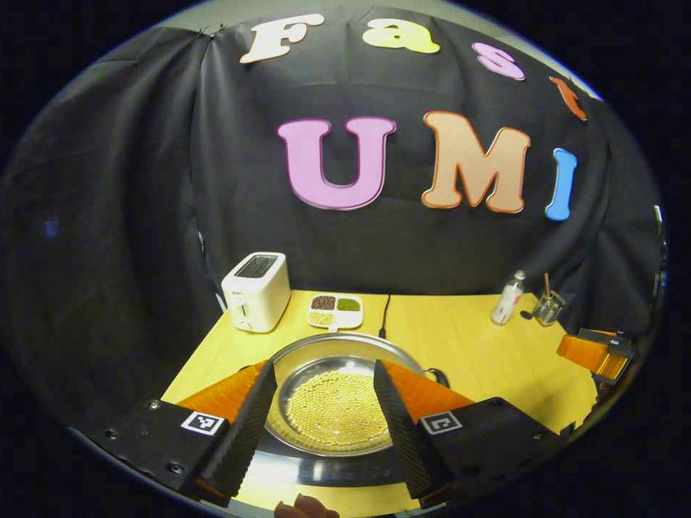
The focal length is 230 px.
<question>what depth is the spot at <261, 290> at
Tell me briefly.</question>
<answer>Along the camera's viewing axis, the spot at <261, 290> is 49.3 cm out.</answer>
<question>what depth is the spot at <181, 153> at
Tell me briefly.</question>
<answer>Along the camera's viewing axis, the spot at <181, 153> is 49.6 cm out.</answer>
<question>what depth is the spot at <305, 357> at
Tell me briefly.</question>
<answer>Along the camera's viewing axis, the spot at <305, 357> is 38.0 cm out.</answer>
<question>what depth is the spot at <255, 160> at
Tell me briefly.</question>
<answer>Along the camera's viewing axis, the spot at <255, 160> is 53.4 cm out.</answer>
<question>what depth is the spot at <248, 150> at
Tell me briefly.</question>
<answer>Along the camera's viewing axis, the spot at <248, 150> is 51.8 cm out.</answer>
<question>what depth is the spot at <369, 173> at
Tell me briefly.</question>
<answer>Along the camera's viewing axis, the spot at <369, 173> is 53.5 cm out.</answer>
